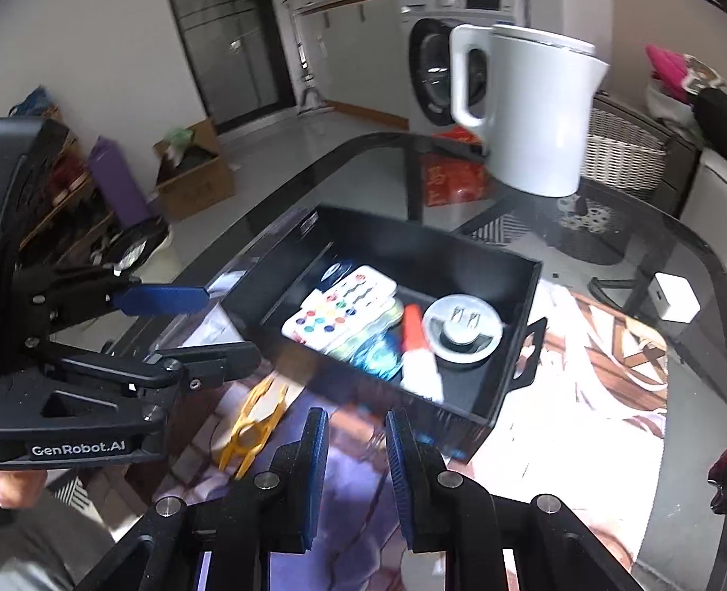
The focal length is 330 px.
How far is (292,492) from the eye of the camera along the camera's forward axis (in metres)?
0.071

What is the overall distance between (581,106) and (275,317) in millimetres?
420

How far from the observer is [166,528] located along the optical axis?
4.9 centimetres

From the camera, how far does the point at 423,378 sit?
0.200 m

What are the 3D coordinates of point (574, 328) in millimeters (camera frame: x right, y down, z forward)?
(178, 22, 234)

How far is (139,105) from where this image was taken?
1144mm

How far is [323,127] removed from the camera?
192.0cm

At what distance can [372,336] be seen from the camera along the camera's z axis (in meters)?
0.235

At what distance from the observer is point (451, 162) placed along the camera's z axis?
1.491ft

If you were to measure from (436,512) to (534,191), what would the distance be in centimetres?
42.4

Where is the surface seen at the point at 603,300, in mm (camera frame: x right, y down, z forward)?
(229, -4, 252)

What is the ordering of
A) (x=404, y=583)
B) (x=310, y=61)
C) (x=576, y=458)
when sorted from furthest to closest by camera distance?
(x=310, y=61)
(x=576, y=458)
(x=404, y=583)

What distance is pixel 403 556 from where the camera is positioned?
0.469ft

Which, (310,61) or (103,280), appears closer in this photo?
(103,280)

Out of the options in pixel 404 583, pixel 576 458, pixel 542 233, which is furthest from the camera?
pixel 542 233

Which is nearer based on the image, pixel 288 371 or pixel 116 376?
pixel 116 376

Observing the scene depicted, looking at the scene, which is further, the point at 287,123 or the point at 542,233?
the point at 287,123

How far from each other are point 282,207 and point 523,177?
323 millimetres

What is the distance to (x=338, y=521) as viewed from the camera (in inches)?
6.39

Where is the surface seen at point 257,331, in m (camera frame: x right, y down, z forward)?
(-0.064, 0.020, 0.189)

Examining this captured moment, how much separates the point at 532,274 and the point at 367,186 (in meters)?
0.297

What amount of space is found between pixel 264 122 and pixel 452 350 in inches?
97.88

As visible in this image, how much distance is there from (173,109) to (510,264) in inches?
69.88
